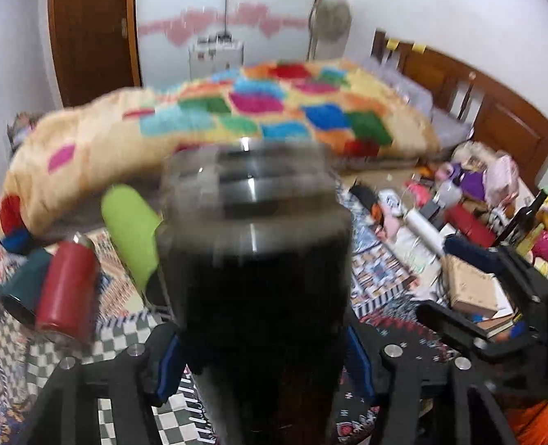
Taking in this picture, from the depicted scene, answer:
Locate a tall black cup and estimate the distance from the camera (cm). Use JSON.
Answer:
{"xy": [262, 284], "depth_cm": 6.1}

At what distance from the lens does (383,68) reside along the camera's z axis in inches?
42.17

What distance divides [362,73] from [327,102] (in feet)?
1.44

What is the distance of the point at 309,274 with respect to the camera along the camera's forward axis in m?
0.06

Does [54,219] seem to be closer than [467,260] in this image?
No

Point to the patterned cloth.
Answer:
[130, 341]

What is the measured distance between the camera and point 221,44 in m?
1.37

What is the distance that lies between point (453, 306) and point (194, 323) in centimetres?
46.2

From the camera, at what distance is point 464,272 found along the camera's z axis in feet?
1.27

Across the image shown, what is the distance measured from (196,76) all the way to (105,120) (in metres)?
1.16

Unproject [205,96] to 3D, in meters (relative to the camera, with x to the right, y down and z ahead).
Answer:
(-0.202, -0.388, 0.678)

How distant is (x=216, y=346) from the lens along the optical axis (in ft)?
0.22

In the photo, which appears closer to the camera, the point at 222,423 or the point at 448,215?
the point at 222,423

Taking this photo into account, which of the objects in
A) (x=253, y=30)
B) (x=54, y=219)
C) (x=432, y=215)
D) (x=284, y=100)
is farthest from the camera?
(x=253, y=30)

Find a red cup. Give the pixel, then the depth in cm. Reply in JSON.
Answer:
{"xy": [69, 292], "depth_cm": 18.0}

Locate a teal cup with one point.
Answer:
(24,280)

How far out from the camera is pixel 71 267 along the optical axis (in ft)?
0.65

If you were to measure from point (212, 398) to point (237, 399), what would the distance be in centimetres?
1.2

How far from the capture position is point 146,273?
197 millimetres

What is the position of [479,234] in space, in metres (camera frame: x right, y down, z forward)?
(0.638, 0.025, 0.586)

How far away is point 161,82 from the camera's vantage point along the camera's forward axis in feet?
5.43
